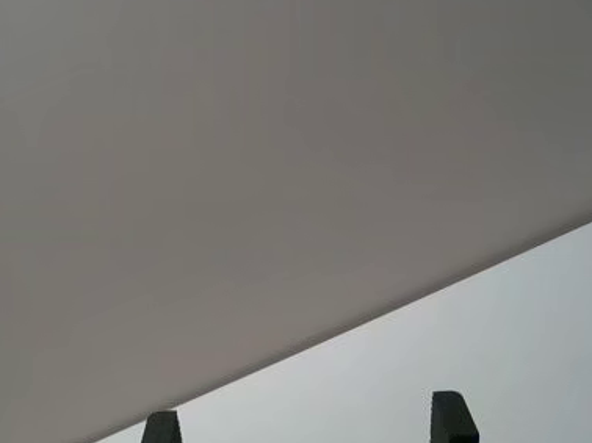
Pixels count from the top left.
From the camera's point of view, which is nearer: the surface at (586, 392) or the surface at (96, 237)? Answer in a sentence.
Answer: The surface at (586, 392) is in front.
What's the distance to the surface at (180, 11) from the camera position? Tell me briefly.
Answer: 39.0 cm.
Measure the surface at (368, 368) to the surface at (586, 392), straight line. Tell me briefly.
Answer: approx 15.0 cm
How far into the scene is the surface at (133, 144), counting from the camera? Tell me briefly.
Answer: About 42.3 cm from the camera.
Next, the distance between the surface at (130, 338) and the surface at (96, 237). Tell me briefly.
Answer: Just about 9.3 cm.
